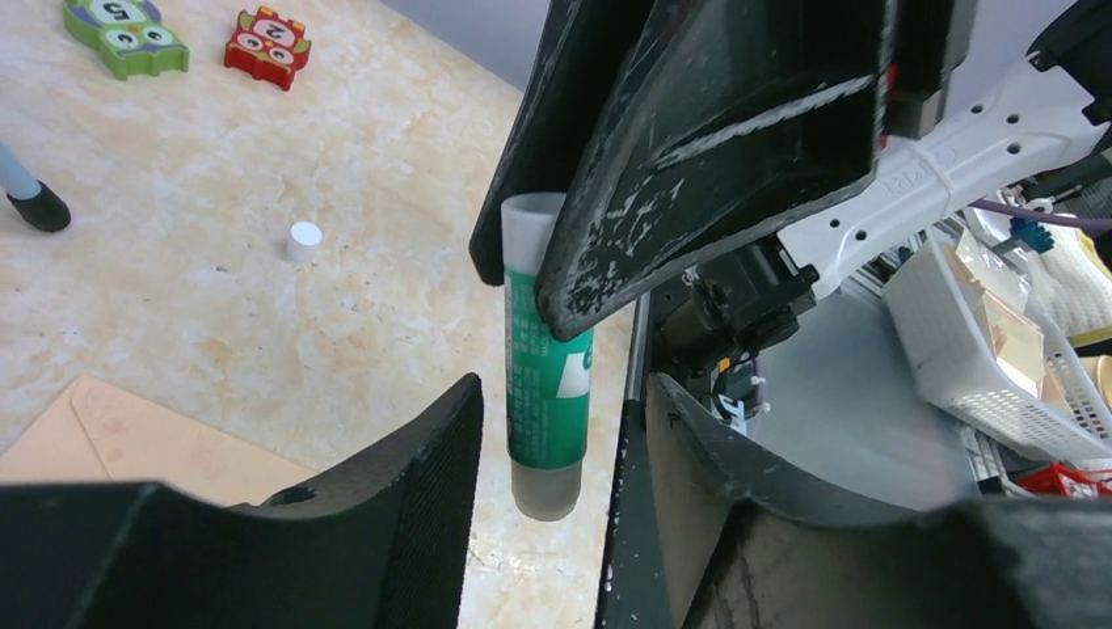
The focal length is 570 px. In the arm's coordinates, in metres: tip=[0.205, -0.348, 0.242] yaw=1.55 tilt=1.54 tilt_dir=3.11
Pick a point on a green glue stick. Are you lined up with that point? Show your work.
Green glue stick: pixel (546, 363)
Spot straight below the gripper: (565, 388)
Gap right in the image ≈ -0.017 m
Gap up in the image ≈ -0.011 m, after correcting for the viewing angle (in raw pixels, the point is above the landing spot)
Image right, in the arm's axes = (cos(yaw), sin(yaw)) = (cos(1.55), sin(1.55)) = (0.021, 1.000)
Image up, in the arm's axes = (-sin(yaw), cos(yaw)) = (-1.000, 0.021)
Move = gap right · image right + gap up · image up = -0.017 · (0.021, 1.000) + (-0.011) · (-1.000, 0.021) = (0.011, -0.017) m
Goal = tip + move = (0.205, -0.348) + (0.011, -0.017) = (0.216, -0.365) m
Length of the move = √(0.011² + (-0.017)²) = 0.02025 m
Lined up (within 0.02 m)? 0.02025 ≥ 0.02, so no
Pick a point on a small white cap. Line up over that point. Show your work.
Small white cap: pixel (307, 236)
Spot straight below the gripper: (565, 388)
Gap right in the image ≈ -0.090 m
Gap up in the image ≈ 0.195 m
Image right, in the arm's axes = (cos(yaw), sin(yaw)) = (cos(1.55), sin(1.55)) = (0.021, 1.000)
Image up, in the arm's axes = (-sin(yaw), cos(yaw)) = (-1.000, 0.021)
Move = gap right · image right + gap up · image up = -0.090 · (0.021, 1.000) + 0.195 · (-1.000, 0.021) = (-0.197, -0.086) m
Goal = tip + move = (0.205, -0.348) + (-0.197, -0.086) = (0.008, -0.434) m
Length of the move = √((-0.197)² + (-0.086)²) = 0.215 m
Lined up before the move (within 0.02 m)? 0.215 ≥ 0.02, so no
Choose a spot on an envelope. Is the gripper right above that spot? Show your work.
Envelope: pixel (105, 435)
Spot straight below the gripper: (565, 388)
Gap right in the image ≈ -0.142 m
Gap up in the image ≈ 0.046 m, after correcting for the viewing angle (in raw pixels, the point is below the landing spot)
Image right, in the arm's axes = (cos(yaw), sin(yaw)) = (cos(1.55), sin(1.55)) = (0.021, 1.000)
Image up, in the arm's axes = (-sin(yaw), cos(yaw)) = (-1.000, 0.021)
Move = gap right · image right + gap up · image up = -0.142 · (0.021, 1.000) + 0.046 · (-1.000, 0.021) = (-0.049, -0.141) m
Goal = tip + move = (0.205, -0.348) + (-0.049, -0.141) = (0.156, -0.489) m
Length of the move = √((-0.049)² + (-0.141)²) = 0.149 m
Lined up (within 0.02 m)? 0.149 ≥ 0.02, so no
